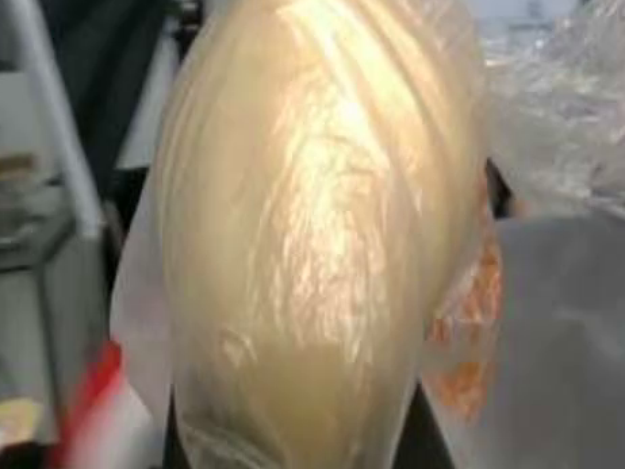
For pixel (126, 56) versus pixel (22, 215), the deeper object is pixel (22, 215).
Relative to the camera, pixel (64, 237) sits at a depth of 1.97 m.
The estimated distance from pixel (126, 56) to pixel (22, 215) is 0.73 m.
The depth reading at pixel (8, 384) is 1.45 m.
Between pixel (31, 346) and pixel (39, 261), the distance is 0.17 m.
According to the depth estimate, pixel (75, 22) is 1.10 m from the camera.
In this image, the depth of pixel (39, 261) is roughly 1.66 m.
